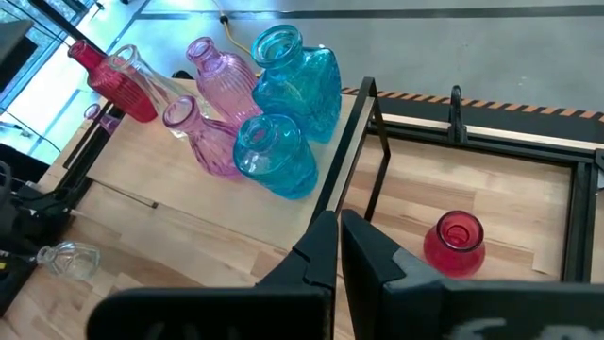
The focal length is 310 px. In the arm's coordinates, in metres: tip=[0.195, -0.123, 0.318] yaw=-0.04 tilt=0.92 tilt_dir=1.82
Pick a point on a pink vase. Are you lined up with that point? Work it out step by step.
Pink vase: pixel (225, 75)
Where the gripper would land if lowered vertically: (412, 305)
Error right in the picture ≈ -0.133 m
Error up in the picture ≈ 0.200 m
Picture right, in the arm's axes = (cos(yaw), sin(yaw)) = (cos(-0.04), sin(-0.04)) = (0.999, -0.040)
Picture up, in the arm's axes = (-sin(yaw), cos(yaw)) = (0.040, 0.999)
Move = error right · picture right + error up · picture up = -0.133 · (0.999, -0.040) + 0.200 · (0.040, 0.999) = (-0.125, 0.205) m
Target = tip + move = (0.195, -0.123) + (-0.125, 0.205) = (0.070, 0.082) m
Distance to move = √((-0.125)² + 0.205²) = 0.240 m
Lined up (within 0.02 m)? 0.240 ≥ 0.02, so no
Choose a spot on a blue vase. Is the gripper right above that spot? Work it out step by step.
Blue vase: pixel (298, 85)
Where the gripper would land if lowered vertically: (412, 305)
Error right in the picture ≈ -0.052 m
Error up in the picture ≈ 0.160 m
Picture right, in the arm's axes = (cos(yaw), sin(yaw)) = (cos(-0.04), sin(-0.04)) = (0.999, -0.040)
Picture up, in the arm's axes = (-sin(yaw), cos(yaw)) = (0.040, 0.999)
Move = error right · picture right + error up · picture up = -0.052 · (0.999, -0.040) + 0.160 · (0.040, 0.999) = (-0.046, 0.162) m
Target = tip + move = (0.195, -0.123) + (-0.046, 0.162) = (0.149, 0.039) m
Distance to move = √((-0.046)² + 0.162²) = 0.168 m
Lined up (within 0.02 m)? 0.168 ≥ 0.02, so no
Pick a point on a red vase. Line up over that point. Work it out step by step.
Red vase: pixel (109, 83)
Where the gripper would land if lowered vertically: (412, 305)
Error right in the picture ≈ -0.332 m
Error up in the picture ≈ 0.265 m
Picture right, in the arm's axes = (cos(yaw), sin(yaw)) = (cos(-0.04), sin(-0.04)) = (0.999, -0.040)
Picture up, in the arm's axes = (-sin(yaw), cos(yaw)) = (0.040, 0.999)
Move = error right · picture right + error up · picture up = -0.332 · (0.999, -0.040) + 0.265 · (0.040, 0.999) = (-0.321, 0.278) m
Target = tip + move = (0.195, -0.123) + (-0.321, 0.278) = (-0.126, 0.155) m
Distance to move = √((-0.321)² + 0.278²) = 0.425 m
Lined up already (within 0.02 m)? 0.425 ≥ 0.02, so no
